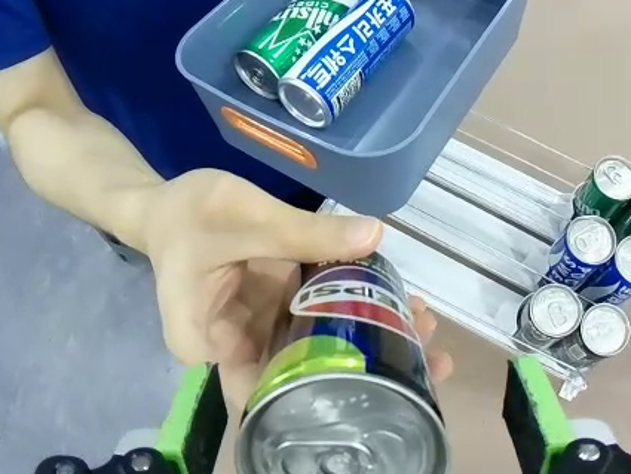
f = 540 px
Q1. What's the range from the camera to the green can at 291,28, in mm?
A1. The z-distance from the camera to the green can at 291,28 is 405 mm.

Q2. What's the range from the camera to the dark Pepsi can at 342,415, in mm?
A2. The z-distance from the camera to the dark Pepsi can at 342,415 is 132 mm.

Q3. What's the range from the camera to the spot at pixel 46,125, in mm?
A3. The z-distance from the camera to the spot at pixel 46,125 is 383 mm.

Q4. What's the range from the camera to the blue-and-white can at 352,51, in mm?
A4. The z-distance from the camera to the blue-and-white can at 352,51 is 389 mm.

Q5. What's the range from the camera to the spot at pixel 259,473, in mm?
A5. The z-distance from the camera to the spot at pixel 259,473 is 135 mm.

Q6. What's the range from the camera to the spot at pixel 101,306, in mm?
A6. The z-distance from the camera to the spot at pixel 101,306 is 1636 mm.

